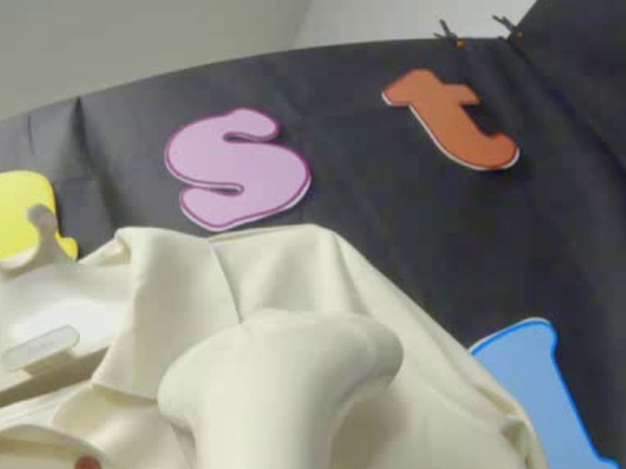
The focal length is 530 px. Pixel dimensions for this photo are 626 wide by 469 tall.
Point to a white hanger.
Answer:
(30, 334)

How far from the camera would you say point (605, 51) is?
0.889m

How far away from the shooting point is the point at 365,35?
1.836 m

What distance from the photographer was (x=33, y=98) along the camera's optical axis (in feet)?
6.492

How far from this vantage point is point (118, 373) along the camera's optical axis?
23.2cm

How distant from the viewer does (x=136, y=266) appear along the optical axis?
0.911ft

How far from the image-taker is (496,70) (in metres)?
1.021

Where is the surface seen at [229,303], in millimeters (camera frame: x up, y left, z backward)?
(-42, 45, -285)

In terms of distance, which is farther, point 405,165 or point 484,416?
point 405,165

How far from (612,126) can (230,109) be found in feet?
2.250

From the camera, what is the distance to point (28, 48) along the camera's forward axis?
177.6cm

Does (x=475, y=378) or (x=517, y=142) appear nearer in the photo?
(x=475, y=378)

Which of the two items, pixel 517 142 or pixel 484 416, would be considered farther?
pixel 517 142

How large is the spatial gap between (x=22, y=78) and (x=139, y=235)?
6.676ft

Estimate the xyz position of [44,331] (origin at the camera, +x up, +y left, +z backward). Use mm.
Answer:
(-55, 149, -267)

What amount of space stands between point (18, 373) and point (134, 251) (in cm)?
10.2

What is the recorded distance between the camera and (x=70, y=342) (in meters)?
0.261

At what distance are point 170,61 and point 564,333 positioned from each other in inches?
82.69
